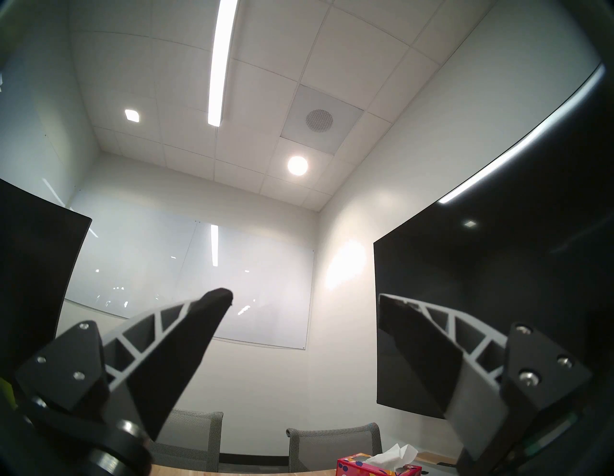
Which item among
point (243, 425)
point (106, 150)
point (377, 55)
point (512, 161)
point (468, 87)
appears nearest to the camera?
point (512, 161)

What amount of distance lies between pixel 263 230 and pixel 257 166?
79.5cm

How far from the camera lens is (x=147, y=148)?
8.379 feet

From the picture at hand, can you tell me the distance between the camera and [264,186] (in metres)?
2.984

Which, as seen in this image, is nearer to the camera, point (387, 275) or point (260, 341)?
point (387, 275)

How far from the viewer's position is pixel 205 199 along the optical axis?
2864mm

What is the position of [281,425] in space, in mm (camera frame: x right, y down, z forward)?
(-217, 1933, 2086)

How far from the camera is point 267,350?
7.813ft

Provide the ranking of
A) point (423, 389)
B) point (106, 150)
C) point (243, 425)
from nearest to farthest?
point (423, 389)
point (243, 425)
point (106, 150)

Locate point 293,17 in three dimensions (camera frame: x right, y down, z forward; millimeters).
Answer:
(-66, -1413, 1324)

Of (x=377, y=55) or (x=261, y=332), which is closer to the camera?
(x=377, y=55)

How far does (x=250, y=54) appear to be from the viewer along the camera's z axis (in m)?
1.579

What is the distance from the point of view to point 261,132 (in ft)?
7.331

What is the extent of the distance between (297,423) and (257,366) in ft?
2.355

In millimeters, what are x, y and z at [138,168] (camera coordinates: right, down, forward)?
(-2082, -805, 2709)

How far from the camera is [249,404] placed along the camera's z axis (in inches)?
82.37

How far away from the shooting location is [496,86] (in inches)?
38.58

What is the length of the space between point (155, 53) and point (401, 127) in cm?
209.2

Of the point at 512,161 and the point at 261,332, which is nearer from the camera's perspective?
the point at 512,161

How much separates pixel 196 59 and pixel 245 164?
1200mm

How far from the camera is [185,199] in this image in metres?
2.767

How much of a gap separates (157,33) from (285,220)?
236.0 centimetres

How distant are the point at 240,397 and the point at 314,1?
3.261 m
